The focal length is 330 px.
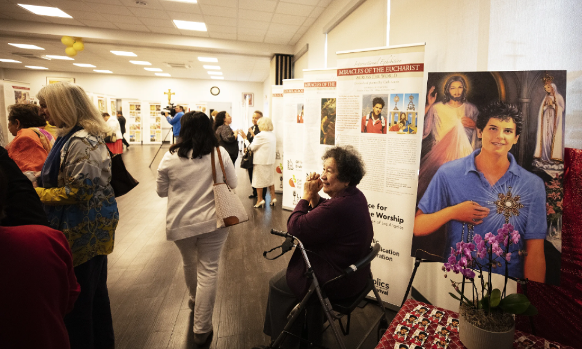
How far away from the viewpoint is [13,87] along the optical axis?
659 centimetres

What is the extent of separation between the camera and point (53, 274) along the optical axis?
2.74 ft

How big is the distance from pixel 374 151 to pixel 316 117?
1886mm

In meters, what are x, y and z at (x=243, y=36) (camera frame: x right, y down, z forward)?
(-1.12, -3.26, 7.67)

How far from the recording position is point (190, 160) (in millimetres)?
2059

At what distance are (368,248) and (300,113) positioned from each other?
3.58m

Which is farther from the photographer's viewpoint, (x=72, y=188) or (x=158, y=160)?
(x=158, y=160)

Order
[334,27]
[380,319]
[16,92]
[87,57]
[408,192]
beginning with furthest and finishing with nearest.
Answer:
[87,57] → [16,92] → [334,27] → [408,192] → [380,319]

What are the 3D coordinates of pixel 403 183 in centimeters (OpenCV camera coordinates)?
(83, 7, 239)

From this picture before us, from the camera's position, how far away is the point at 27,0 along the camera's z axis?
5.66 meters

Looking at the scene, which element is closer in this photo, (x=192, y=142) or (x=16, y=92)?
(x=192, y=142)

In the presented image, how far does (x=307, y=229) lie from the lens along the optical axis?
1740 mm

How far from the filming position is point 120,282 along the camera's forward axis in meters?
2.94

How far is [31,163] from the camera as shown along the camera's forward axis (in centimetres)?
261

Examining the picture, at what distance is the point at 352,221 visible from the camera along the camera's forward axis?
1.71 meters

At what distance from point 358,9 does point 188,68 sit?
10151 millimetres

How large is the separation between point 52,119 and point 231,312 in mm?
1772

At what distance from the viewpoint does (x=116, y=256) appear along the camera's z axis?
350 centimetres

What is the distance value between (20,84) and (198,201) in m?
7.23

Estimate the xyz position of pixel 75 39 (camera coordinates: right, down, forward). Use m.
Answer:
(-5.04, -3.17, 7.62)

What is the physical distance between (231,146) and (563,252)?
4.97 m

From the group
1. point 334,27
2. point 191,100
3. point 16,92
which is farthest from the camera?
point 191,100

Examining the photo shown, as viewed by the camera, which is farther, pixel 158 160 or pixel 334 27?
pixel 158 160
